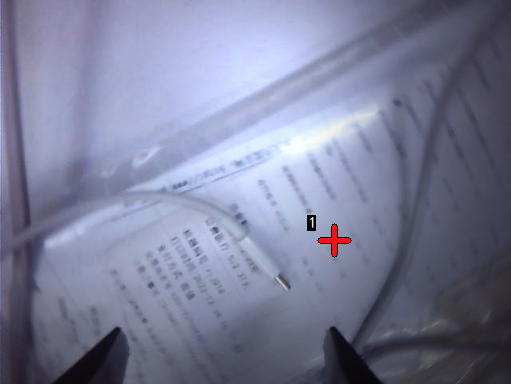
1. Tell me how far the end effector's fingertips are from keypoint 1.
~2.5 in
